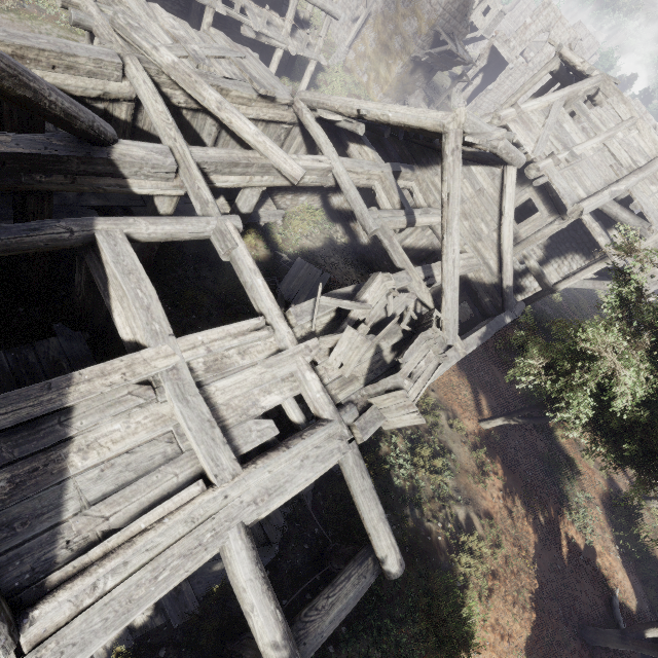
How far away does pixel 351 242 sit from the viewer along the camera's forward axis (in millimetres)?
16516

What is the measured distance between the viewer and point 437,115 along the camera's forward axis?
7.52m

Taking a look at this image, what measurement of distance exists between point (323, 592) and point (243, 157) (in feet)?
29.0

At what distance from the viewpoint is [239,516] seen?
4.45 metres

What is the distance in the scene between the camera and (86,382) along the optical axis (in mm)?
4176

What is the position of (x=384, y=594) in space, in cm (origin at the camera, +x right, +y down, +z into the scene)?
(123, 595, 737)

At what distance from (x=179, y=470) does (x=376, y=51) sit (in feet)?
109

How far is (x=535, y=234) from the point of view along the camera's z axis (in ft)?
45.5

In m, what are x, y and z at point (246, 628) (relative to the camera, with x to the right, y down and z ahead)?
(-1.53, 5.54, 6.09)

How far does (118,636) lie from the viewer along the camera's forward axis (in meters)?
5.46

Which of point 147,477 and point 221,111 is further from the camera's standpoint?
point 221,111

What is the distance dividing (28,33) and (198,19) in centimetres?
1562

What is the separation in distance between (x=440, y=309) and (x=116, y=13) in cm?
985

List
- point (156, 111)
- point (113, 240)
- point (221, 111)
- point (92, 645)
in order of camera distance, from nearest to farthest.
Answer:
1. point (92, 645)
2. point (113, 240)
3. point (156, 111)
4. point (221, 111)

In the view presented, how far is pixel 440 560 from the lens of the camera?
8227 millimetres

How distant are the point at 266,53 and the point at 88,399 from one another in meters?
24.4

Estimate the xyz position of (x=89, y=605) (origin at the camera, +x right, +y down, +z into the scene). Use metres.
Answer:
(-2.50, 2.88, 3.44)

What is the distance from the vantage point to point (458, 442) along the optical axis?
11328 millimetres

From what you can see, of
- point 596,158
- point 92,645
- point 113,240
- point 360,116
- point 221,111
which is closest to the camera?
point 92,645

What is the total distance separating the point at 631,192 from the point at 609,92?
204 inches

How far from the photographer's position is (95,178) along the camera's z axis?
5820mm

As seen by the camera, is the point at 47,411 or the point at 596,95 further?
the point at 596,95

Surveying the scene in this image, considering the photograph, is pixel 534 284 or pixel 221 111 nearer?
pixel 221 111
